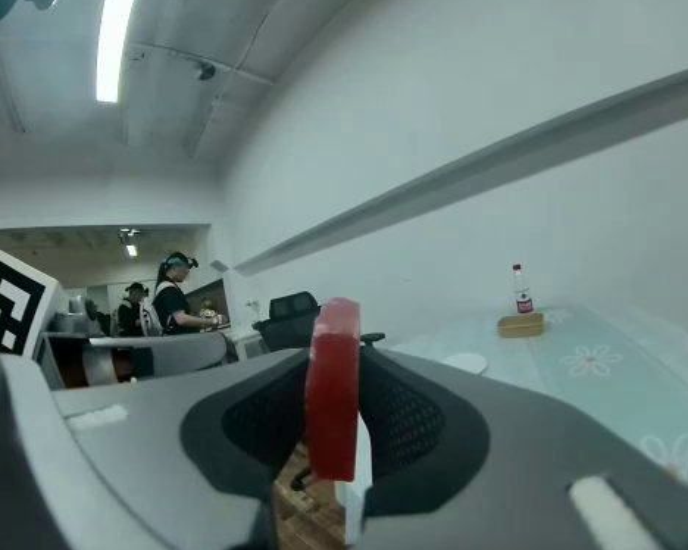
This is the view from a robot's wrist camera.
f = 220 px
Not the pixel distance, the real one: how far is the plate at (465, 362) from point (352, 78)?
Estimated: 167.8 centimetres.
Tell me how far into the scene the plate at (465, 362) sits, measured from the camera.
About 65.5 centimetres.
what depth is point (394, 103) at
That's 99.0 centimetres.
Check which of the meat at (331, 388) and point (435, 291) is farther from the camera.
Point (435, 291), I'd say.
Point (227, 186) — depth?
It's 271.6 centimetres away.
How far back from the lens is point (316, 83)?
That's 134.3 centimetres.
